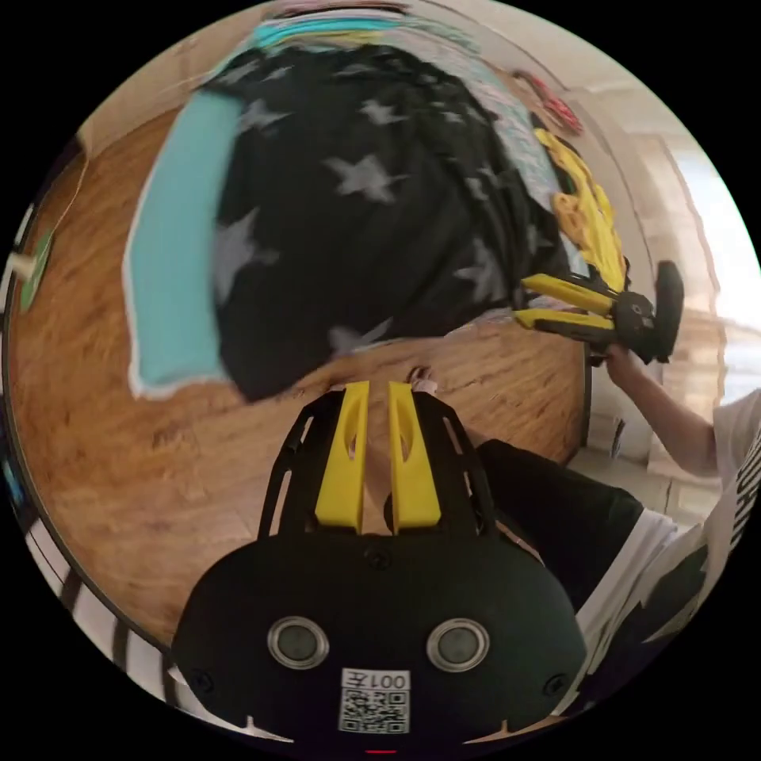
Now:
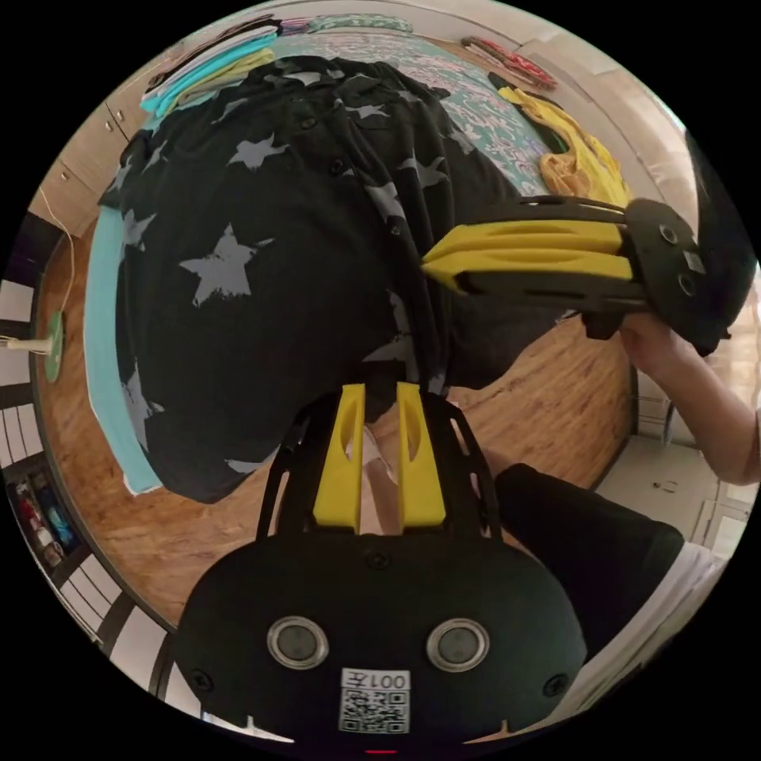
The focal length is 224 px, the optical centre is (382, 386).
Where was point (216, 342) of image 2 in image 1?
[355, 222]
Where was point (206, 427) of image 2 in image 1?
[321, 288]
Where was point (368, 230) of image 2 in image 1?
[464, 202]
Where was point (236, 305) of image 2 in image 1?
[376, 205]
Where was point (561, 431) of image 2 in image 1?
[519, 429]
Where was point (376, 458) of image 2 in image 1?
hidden
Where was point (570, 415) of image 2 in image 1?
[528, 417]
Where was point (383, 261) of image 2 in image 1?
[472, 224]
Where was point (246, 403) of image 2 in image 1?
[372, 277]
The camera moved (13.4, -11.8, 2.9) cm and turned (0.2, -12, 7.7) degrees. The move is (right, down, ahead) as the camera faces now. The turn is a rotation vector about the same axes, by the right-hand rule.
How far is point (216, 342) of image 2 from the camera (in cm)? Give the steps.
Same point in image 1: (355, 222)
Lens distortion: too large to triangulate
Depth by eye ≈ 15.8 cm
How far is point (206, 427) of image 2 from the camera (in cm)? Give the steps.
Same point in image 1: (321, 288)
Lens distortion: too large to triangulate
Depth by eye ≈ 16.3 cm
